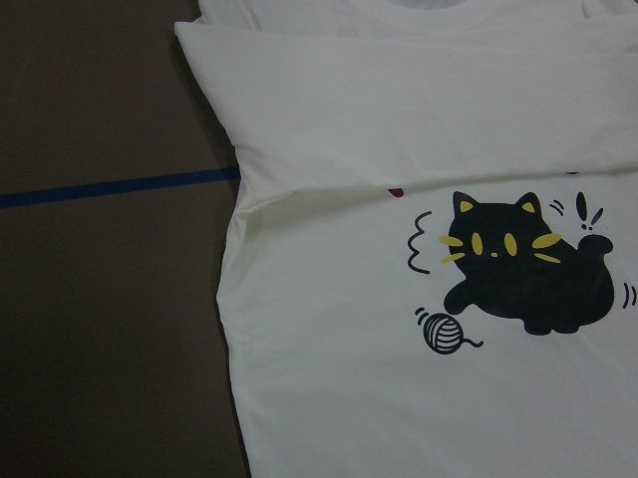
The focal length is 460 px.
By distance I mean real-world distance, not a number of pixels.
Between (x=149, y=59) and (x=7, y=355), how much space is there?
0.246 metres

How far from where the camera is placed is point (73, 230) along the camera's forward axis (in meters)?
0.328

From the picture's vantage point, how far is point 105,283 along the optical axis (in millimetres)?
322

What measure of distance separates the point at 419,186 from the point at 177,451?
267 mm

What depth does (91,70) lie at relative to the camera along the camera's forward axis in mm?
368

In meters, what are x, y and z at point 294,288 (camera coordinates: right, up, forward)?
(-0.018, -0.034, 0.340)

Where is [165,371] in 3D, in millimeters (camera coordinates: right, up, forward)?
(-103, -88, 311)

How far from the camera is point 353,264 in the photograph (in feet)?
1.164

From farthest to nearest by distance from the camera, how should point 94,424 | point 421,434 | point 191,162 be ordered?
point 191,162
point 421,434
point 94,424

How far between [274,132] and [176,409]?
22.0 centimetres

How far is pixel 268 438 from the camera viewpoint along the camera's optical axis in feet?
1.013

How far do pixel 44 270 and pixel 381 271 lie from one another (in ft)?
0.786

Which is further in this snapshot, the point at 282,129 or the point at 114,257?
the point at 282,129

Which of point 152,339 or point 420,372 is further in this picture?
point 420,372

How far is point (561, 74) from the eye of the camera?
0.457m

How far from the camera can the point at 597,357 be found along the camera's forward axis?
36.8cm

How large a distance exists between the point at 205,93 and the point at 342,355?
234 mm

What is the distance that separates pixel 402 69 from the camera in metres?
0.424

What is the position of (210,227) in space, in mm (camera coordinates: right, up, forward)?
(-81, 11, 347)

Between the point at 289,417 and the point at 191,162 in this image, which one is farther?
the point at 191,162

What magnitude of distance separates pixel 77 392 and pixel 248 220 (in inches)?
6.37

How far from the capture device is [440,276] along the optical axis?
365 mm

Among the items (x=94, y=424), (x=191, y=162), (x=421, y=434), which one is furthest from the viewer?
(x=191, y=162)
